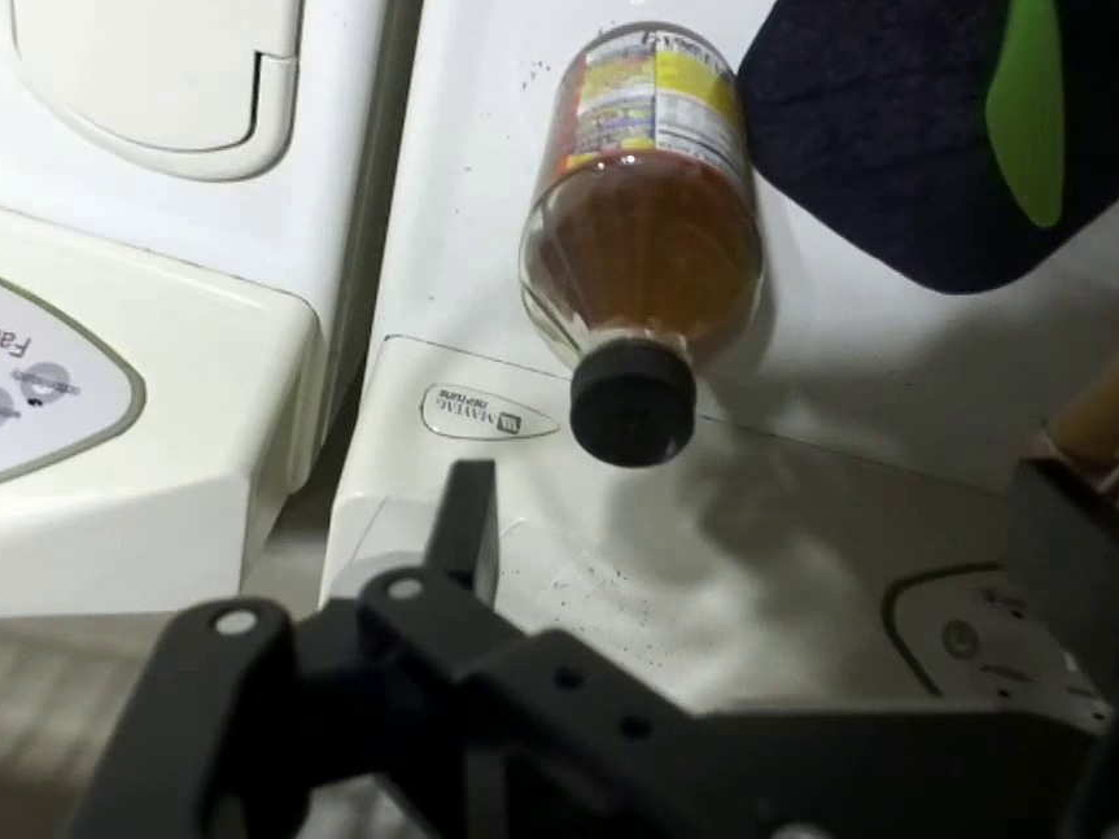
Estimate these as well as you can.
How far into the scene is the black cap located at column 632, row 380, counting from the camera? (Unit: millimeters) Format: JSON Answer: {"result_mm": 222}
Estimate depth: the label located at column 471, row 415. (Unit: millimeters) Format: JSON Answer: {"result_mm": 445}
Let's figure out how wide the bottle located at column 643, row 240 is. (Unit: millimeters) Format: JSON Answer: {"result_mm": 69}
